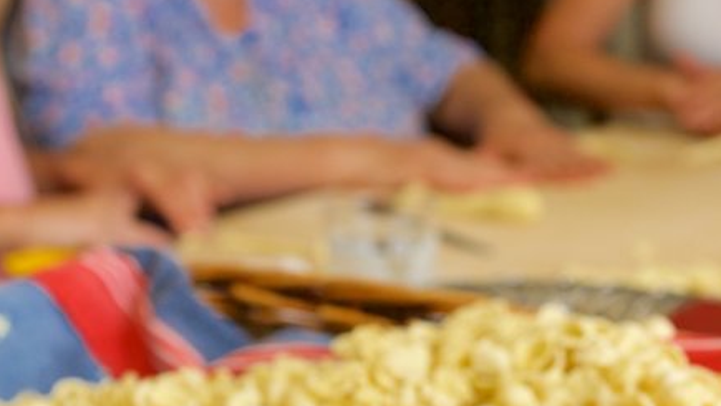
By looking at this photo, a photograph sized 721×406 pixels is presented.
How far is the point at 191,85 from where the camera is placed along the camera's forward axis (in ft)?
5.92

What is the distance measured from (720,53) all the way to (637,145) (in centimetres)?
65

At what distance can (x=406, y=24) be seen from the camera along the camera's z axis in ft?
6.88

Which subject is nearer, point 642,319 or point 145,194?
point 642,319

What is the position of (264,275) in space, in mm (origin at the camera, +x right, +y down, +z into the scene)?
(-58, 45, 767)

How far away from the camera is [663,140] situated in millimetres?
1729

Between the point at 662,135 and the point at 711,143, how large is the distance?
165 millimetres

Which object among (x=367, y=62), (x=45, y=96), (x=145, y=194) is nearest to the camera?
(x=145, y=194)

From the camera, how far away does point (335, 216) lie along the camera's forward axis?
1.28m

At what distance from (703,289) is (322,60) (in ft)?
3.53

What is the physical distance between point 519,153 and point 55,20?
25.3 inches

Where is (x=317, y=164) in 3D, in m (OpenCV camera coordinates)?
(-0.05, -0.05, 1.54)

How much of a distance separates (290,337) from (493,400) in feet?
0.56

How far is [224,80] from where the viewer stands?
1.84 metres

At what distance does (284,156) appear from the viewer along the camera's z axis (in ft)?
5.12

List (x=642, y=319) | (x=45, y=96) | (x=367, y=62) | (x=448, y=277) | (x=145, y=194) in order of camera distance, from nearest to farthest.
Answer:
1. (x=642, y=319)
2. (x=448, y=277)
3. (x=145, y=194)
4. (x=45, y=96)
5. (x=367, y=62)

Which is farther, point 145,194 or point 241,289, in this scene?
point 145,194

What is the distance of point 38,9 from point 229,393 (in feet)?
3.99

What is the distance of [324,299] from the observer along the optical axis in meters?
0.73

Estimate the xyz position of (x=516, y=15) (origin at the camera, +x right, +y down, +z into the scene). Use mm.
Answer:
(432, -520, 3395)

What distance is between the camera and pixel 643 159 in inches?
62.2

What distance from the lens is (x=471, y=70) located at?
2.07 m

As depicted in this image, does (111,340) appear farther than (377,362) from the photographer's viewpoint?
Yes
